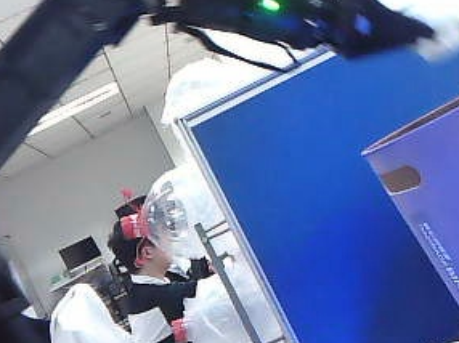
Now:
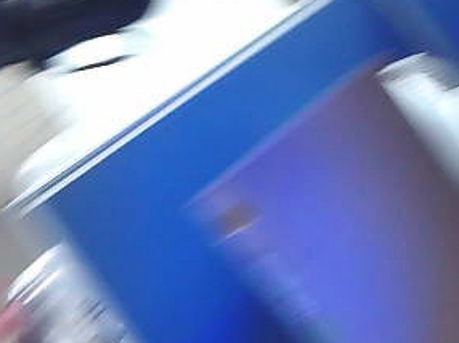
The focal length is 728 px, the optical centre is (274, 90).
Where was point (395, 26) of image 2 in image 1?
out of view
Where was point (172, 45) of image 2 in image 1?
out of view
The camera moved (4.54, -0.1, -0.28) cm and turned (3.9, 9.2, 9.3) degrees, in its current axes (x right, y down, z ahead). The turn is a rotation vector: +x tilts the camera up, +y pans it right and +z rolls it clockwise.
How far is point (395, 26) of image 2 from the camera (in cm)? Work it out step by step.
Same point in image 1: out of view, so can't triangulate
Depth by eye ≈ 107.0 cm
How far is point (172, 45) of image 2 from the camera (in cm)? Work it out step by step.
Same point in image 1: out of view, so can't triangulate
Depth by eye ≈ 199.2 cm
